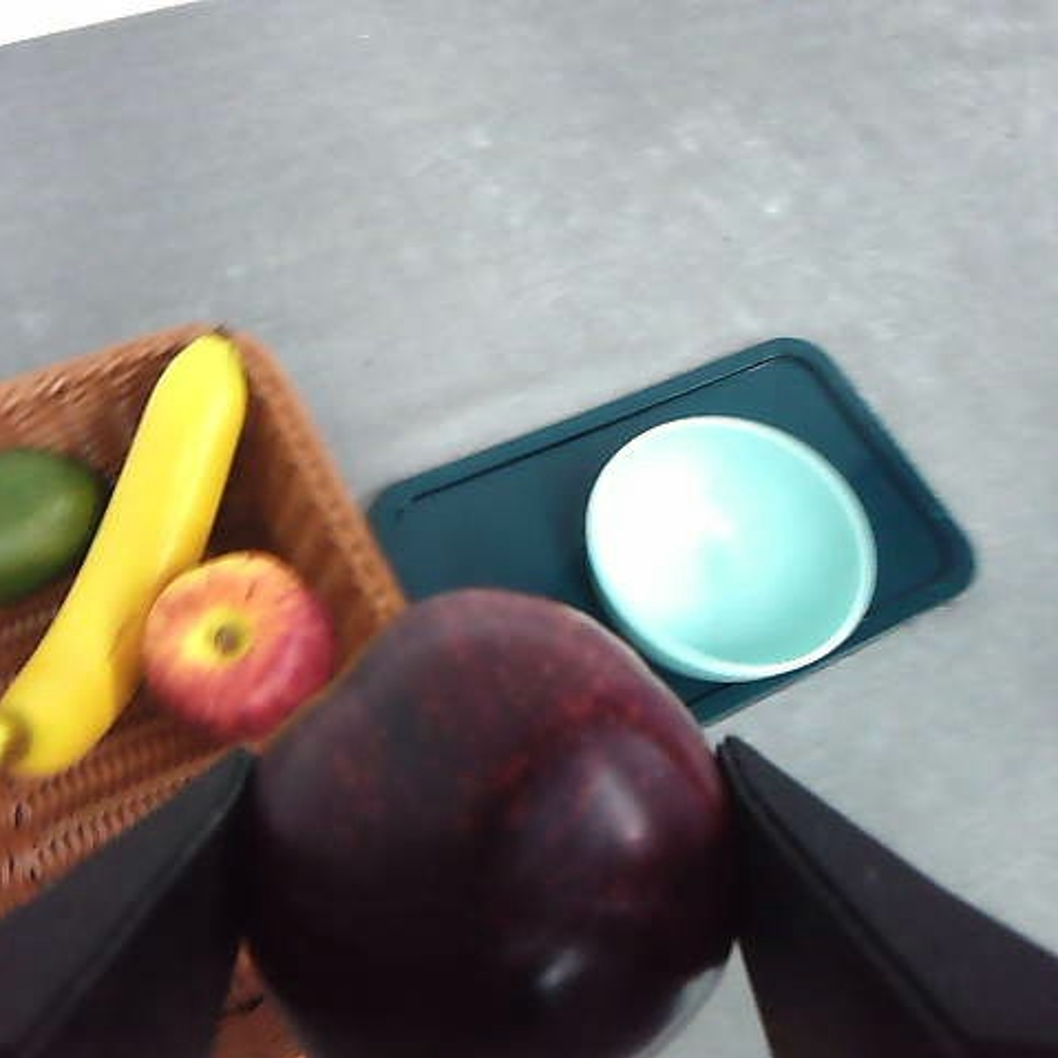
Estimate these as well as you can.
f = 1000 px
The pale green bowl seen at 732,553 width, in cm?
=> approx. 12.2 cm
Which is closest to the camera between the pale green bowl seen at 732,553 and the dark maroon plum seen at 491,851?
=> the dark maroon plum
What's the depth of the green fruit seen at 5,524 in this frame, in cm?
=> approx. 38.6 cm
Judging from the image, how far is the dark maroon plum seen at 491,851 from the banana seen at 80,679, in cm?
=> approx. 30.4 cm
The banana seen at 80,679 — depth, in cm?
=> approx. 36.0 cm
